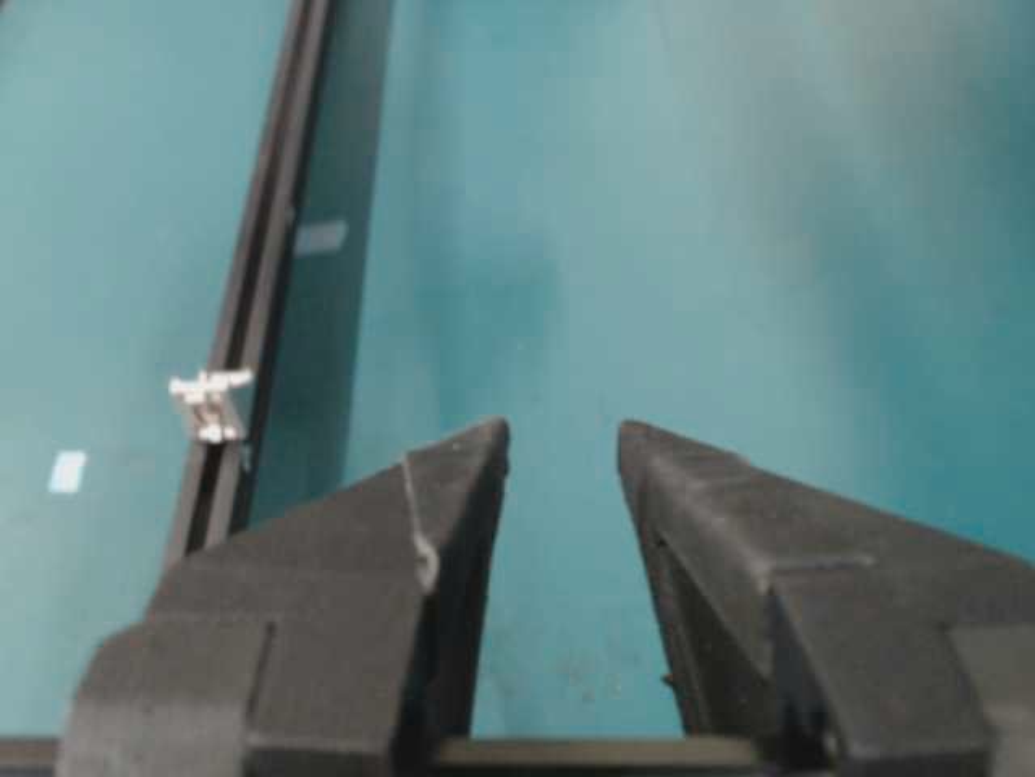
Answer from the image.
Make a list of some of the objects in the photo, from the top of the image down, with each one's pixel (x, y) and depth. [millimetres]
- white plastic clip: [212, 407], 350 mm
- black metal rail: [217, 483], 351 mm

